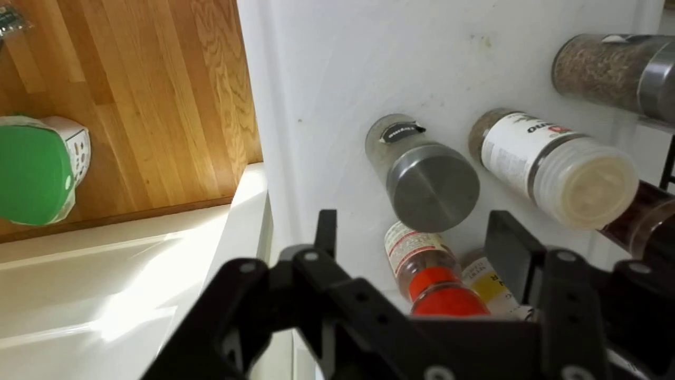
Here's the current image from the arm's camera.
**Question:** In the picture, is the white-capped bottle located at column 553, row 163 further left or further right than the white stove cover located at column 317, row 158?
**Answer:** Right

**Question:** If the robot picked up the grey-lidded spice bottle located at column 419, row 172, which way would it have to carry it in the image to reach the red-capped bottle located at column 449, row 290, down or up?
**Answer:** Down

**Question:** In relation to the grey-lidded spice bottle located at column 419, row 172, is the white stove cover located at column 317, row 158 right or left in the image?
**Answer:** Left

